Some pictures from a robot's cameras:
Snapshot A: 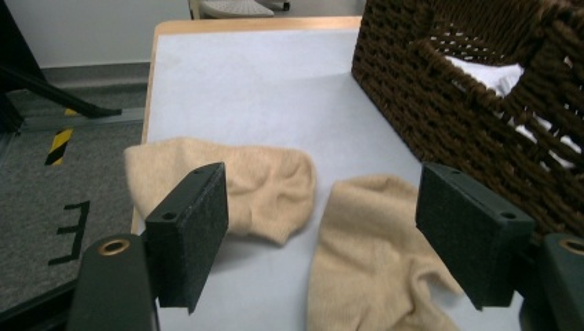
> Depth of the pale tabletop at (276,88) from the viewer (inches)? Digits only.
11.6
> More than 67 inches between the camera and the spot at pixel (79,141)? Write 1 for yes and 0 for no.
0
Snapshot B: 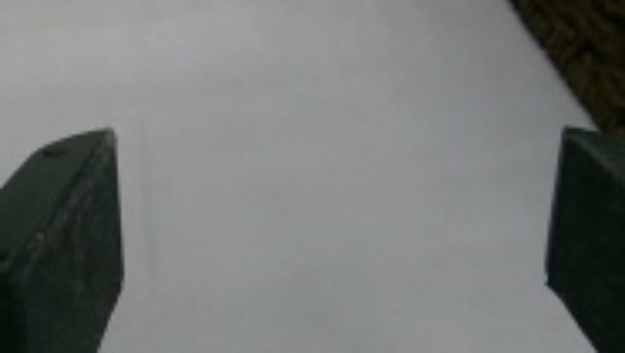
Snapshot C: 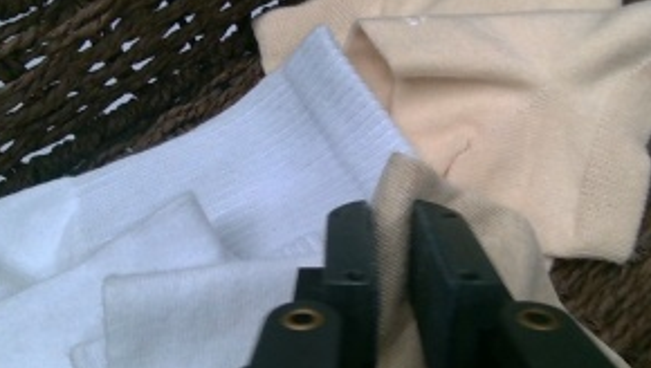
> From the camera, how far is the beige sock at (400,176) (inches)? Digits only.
3.9
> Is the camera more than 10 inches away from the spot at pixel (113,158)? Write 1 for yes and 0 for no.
0
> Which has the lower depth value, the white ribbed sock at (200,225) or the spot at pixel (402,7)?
white ribbed sock at (200,225)
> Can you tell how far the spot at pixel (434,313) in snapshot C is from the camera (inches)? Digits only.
3.2
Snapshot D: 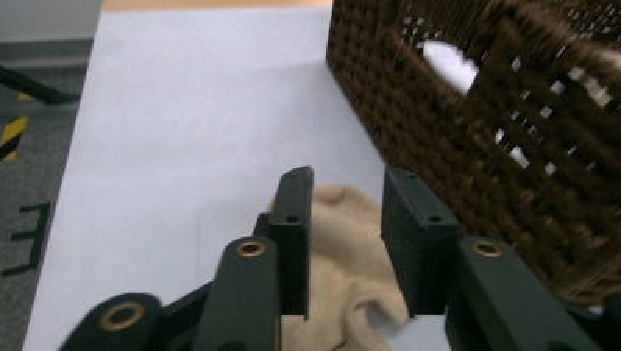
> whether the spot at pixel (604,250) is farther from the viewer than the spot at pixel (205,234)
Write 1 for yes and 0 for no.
0
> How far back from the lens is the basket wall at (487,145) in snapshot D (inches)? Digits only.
6.0
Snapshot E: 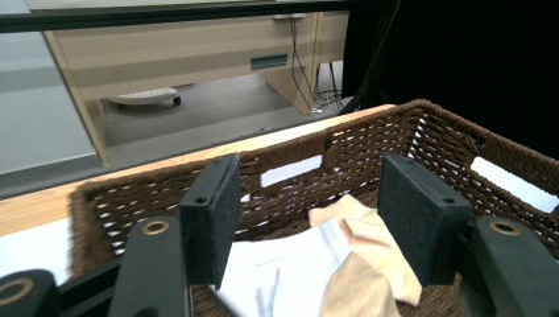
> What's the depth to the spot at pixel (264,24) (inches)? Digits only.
55.8
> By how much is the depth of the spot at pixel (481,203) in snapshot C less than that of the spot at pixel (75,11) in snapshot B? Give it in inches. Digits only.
4.3
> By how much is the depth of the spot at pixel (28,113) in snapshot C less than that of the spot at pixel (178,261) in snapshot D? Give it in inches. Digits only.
1.0
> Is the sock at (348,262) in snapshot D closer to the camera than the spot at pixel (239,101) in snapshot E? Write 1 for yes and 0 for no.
1
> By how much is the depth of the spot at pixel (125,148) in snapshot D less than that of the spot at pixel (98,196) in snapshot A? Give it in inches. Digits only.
28.1
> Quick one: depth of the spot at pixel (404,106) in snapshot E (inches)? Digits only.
13.7
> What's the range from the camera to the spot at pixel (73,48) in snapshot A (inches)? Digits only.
50.2
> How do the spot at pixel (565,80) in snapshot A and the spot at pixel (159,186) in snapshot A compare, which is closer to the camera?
spot at pixel (565,80) in snapshot A
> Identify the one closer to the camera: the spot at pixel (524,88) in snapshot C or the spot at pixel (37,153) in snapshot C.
spot at pixel (524,88) in snapshot C
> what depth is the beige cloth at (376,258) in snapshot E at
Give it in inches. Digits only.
11.3
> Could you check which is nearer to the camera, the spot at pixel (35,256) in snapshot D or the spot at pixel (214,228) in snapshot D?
spot at pixel (214,228) in snapshot D
